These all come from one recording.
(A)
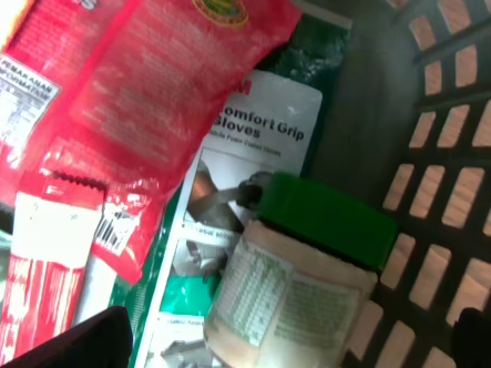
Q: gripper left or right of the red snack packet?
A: right
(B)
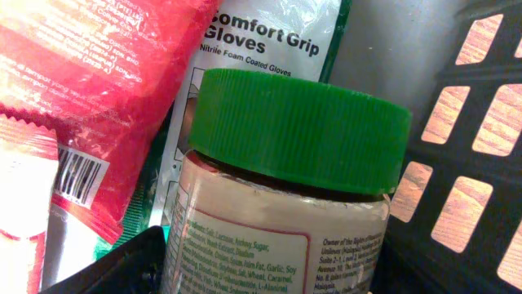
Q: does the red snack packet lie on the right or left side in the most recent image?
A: left
